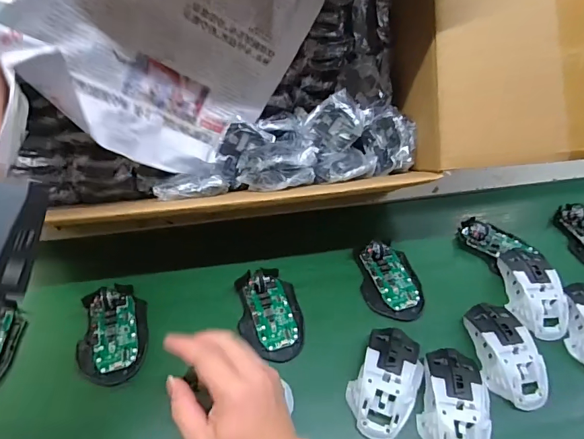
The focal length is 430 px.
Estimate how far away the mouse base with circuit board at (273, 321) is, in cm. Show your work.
Endpoints: (270, 268), (270, 361)
Physical size ≈ 11.0 cm
Size in pixels = 361 - 268 = 93 px
Depth = focal length × physical size / size in pixels = 430 × 11.0 / 93 = 50.9 cm
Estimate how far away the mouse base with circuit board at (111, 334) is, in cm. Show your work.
Endpoints: (115, 283), (114, 386)
Physical size ≈ 11.6 cm
Size in pixels = √((115 - 114)² + (386 - 283)²) = 103 px
Depth = focal length × physical size / size in pixels = 430 × 11.6 / 103 = 48.4 cm
